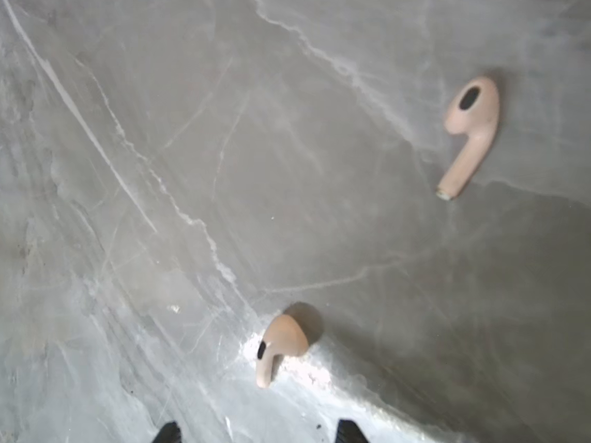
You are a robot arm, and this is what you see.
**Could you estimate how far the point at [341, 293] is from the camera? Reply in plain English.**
That's 5.2 in.

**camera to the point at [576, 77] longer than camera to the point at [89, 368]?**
no

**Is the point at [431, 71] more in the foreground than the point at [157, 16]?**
yes

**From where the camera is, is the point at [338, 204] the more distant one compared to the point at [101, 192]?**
no

